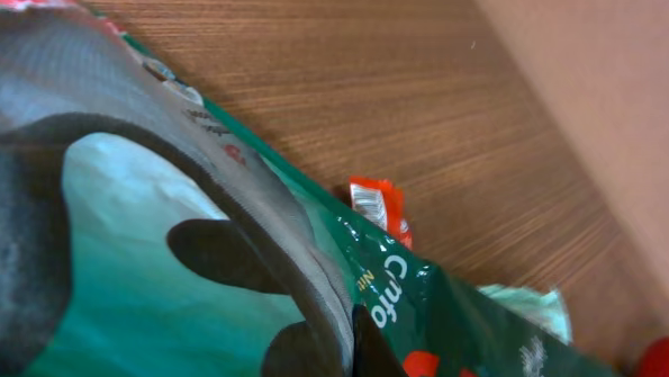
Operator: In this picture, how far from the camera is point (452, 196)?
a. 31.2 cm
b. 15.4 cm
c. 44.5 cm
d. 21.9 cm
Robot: d
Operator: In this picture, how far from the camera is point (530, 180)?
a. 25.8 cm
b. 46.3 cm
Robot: a
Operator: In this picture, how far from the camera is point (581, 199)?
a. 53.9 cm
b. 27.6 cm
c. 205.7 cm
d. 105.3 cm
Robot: b
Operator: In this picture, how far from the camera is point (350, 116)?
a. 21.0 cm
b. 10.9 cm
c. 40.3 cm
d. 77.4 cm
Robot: a
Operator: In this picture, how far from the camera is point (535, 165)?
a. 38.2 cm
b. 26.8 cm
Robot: b
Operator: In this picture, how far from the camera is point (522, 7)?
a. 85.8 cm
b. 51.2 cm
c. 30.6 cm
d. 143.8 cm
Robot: c
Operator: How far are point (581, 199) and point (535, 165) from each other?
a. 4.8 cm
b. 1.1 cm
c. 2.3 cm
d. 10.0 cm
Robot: a
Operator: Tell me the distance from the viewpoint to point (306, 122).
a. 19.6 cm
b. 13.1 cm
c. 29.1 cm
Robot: a
